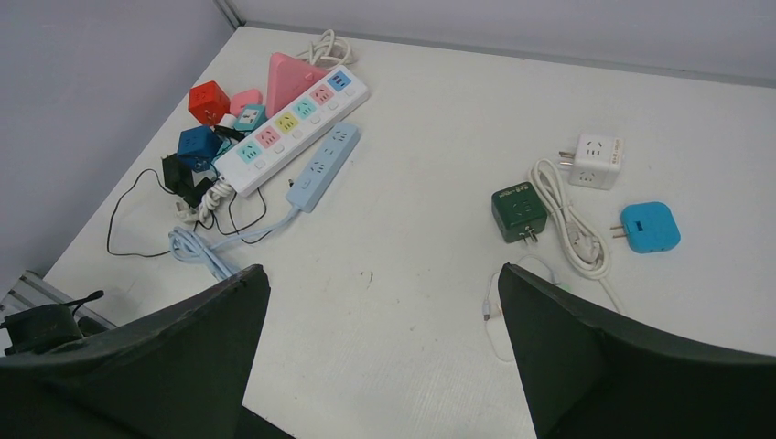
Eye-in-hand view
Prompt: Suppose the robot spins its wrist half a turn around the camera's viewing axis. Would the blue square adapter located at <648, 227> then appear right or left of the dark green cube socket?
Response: left

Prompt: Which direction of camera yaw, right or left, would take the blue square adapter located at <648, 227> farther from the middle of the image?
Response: left

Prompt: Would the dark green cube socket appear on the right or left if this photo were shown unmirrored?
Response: right

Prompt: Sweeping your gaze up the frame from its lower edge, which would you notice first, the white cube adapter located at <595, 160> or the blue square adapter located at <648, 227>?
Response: the blue square adapter

